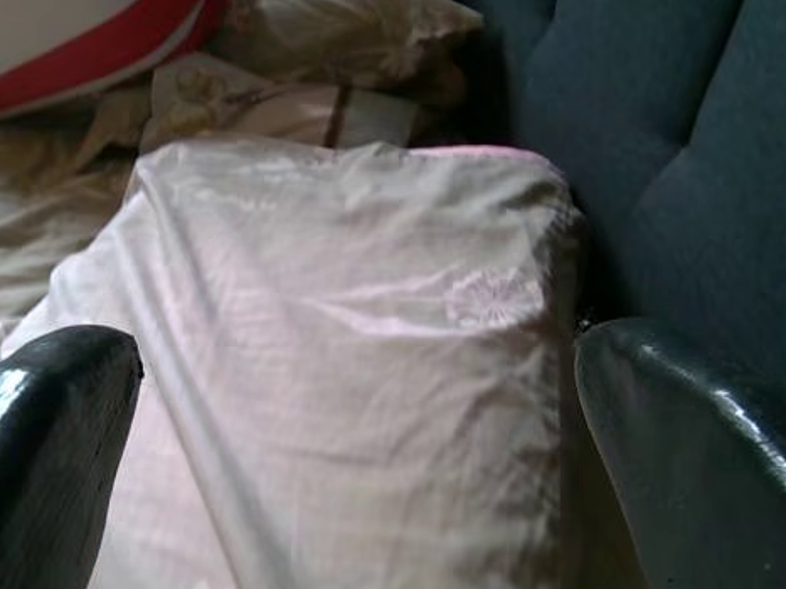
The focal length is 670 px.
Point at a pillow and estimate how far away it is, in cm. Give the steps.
Location: (342, 27)
Opposite edges: (223, 29), (475, 29)
Size in the image = 475 - 223 = 252 px
Physical size ≈ 26.1 cm
Depth = focal length · physical size / size in the image = 670 · 26.1 / 252 = 69.4 cm
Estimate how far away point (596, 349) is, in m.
0.098
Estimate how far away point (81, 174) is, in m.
0.750
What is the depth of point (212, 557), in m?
0.279
